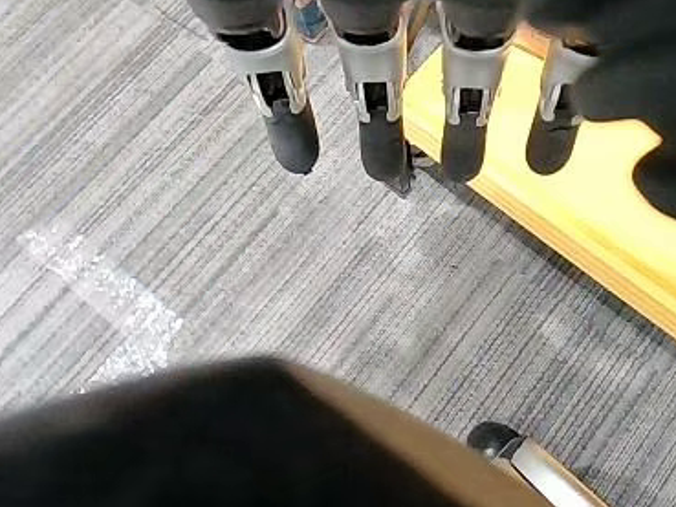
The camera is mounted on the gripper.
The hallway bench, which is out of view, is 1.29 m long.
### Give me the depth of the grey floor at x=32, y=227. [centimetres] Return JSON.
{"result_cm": 74.0}

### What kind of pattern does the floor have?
The floor has a pattern of thin streaky stripes in shades of grey.

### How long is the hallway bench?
1.29 m

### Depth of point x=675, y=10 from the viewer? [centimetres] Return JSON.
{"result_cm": 4.7}

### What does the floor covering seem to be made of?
It seems to be made of carpet.

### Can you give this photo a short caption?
Robot fingers above a carpeted floor

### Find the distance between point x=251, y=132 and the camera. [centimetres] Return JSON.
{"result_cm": 72.1}

